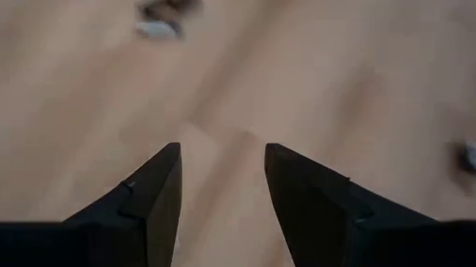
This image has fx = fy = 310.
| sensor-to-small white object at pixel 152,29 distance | 0.30 metres |
